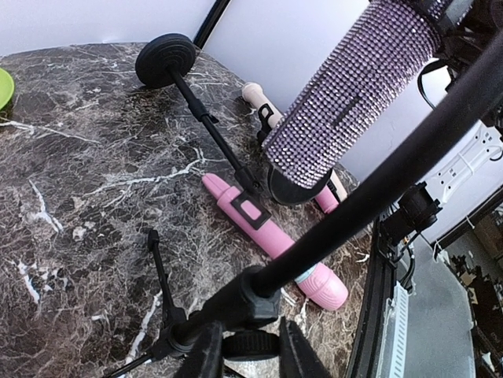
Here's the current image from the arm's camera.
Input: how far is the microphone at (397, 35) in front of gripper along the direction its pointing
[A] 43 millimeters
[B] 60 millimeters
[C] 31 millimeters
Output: A
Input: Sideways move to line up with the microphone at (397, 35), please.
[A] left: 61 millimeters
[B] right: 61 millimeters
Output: B
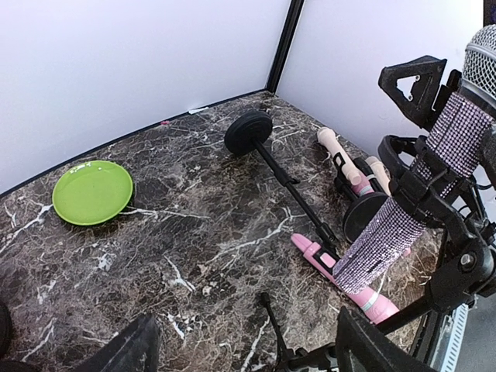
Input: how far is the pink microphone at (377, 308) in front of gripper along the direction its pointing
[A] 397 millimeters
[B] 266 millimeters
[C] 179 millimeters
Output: C
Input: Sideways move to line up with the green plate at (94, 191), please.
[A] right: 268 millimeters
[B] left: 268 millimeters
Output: B
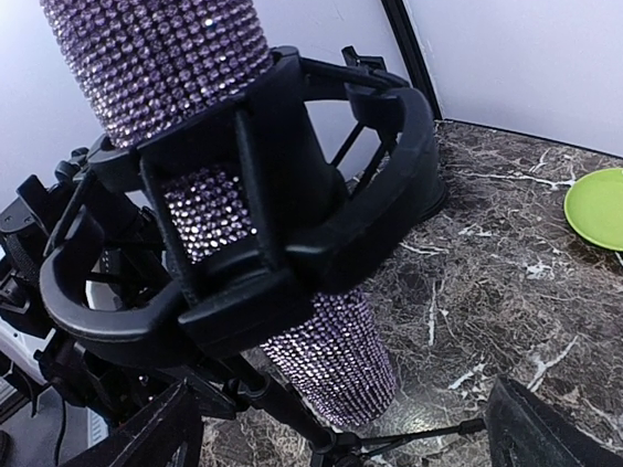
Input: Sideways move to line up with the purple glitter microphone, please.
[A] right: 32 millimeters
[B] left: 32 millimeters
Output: B
